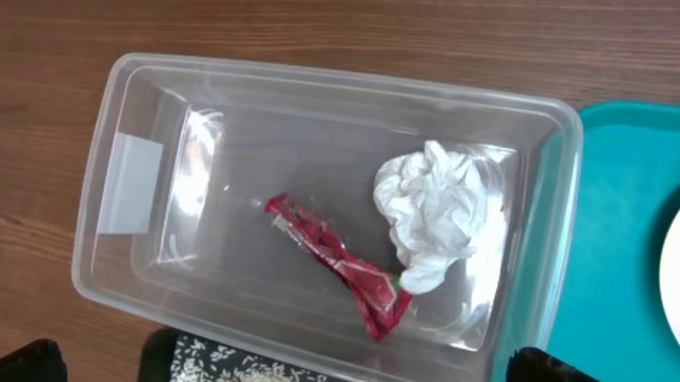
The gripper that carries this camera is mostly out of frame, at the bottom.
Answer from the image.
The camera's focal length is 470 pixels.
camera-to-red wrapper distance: 35 cm
